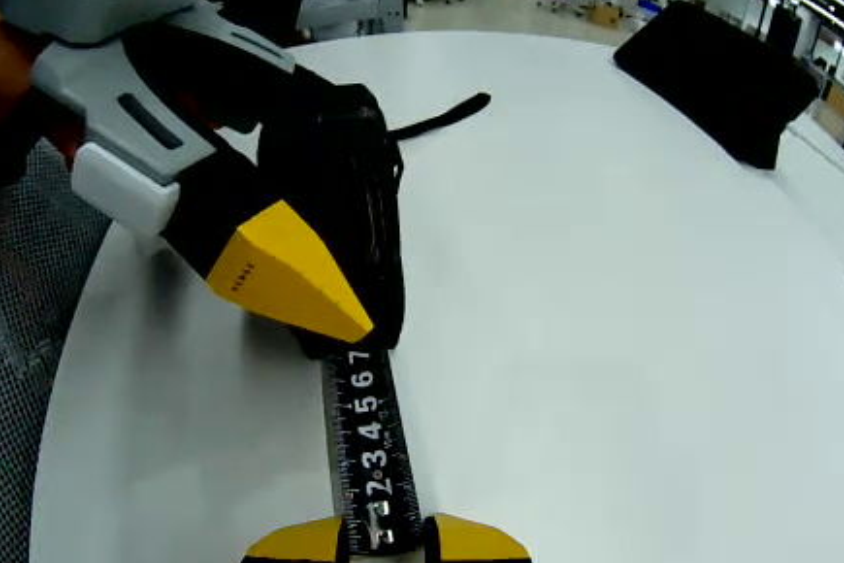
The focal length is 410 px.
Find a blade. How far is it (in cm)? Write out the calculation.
Position in the image: (367, 433)
Edge pixels: (335, 460), (406, 446)
Size in the image = sqrt((406 - 335)**2 + (460 - 446)**2) = 72 px
True size ~ 2.4 cm
Depth = focal length * true size / size in the image = 410 * 2.4 / 72 = 13.7 cm
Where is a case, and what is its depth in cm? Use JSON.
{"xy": [346, 202], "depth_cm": 12.8}
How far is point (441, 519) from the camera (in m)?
0.101
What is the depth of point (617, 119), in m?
0.270
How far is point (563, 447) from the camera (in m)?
0.136
